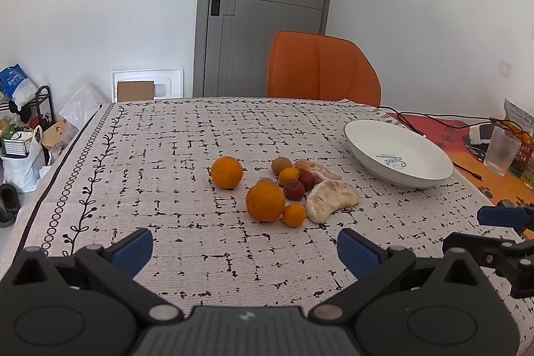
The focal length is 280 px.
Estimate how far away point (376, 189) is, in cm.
36.3
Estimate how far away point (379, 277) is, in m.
0.073
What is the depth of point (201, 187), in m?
0.334
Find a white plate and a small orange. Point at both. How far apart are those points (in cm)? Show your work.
White plate: at (396, 155), depth ≈ 45.5 cm
Small orange: at (294, 214), depth ≈ 28.4 cm
Gap in the image plane ≈ 23.2 cm
Depth gap = 45.5 - 28.4 = 17.1 cm
Straight-line distance = sqrt(gap in the image plane^2 + depth gap^2) = sqrt(23.2^2 + 17.1^2) = 28.8 cm
